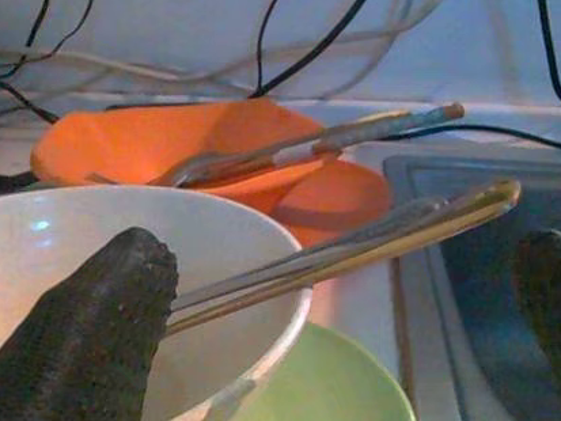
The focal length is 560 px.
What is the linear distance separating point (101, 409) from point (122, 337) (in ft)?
0.037

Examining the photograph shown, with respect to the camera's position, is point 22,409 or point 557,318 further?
point 557,318

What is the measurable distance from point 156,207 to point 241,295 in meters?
0.075

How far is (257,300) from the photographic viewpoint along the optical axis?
171 millimetres

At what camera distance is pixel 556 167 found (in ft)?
1.565

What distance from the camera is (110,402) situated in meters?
0.073

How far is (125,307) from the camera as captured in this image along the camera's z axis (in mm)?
80

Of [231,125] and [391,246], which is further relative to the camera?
[231,125]

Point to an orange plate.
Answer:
[323,194]

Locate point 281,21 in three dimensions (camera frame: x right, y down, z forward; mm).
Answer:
(2, -176, 512)

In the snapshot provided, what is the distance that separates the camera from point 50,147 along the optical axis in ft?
1.172

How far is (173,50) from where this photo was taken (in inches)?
21.46

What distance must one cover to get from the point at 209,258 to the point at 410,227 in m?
0.079

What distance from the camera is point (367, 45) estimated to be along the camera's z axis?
0.523 metres

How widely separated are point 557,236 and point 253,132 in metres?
0.342

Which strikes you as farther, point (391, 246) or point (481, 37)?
point (481, 37)

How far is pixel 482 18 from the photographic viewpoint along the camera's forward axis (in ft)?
1.625

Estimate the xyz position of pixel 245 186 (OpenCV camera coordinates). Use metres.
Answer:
(-0.018, -0.012, 0.288)
